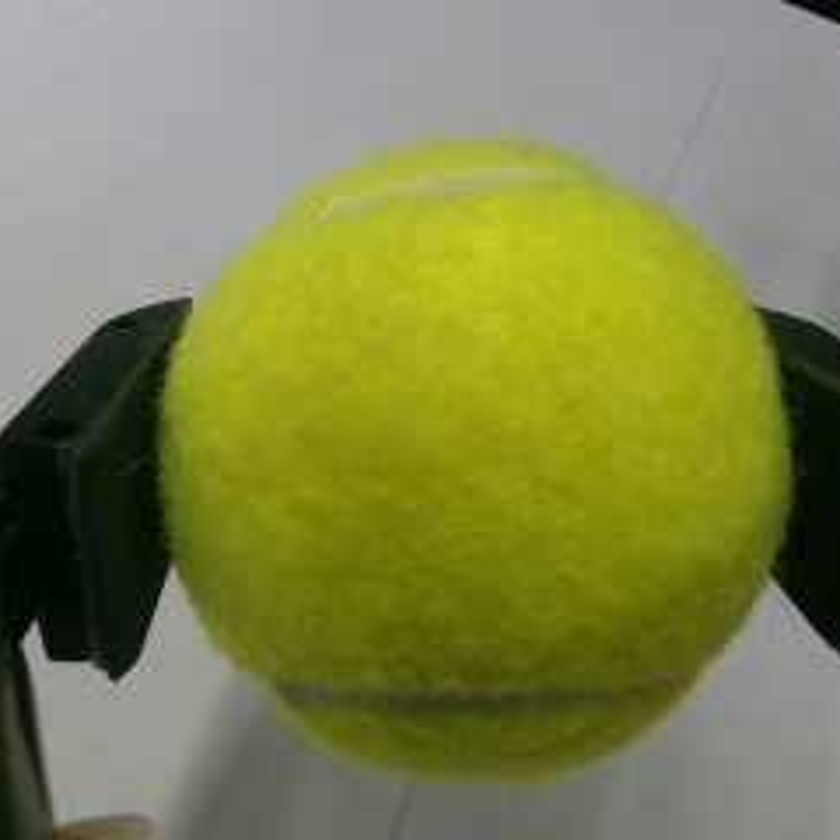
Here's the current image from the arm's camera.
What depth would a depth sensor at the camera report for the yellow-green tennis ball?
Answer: 6.8 centimeters
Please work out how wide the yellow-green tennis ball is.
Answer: 6.4 centimeters
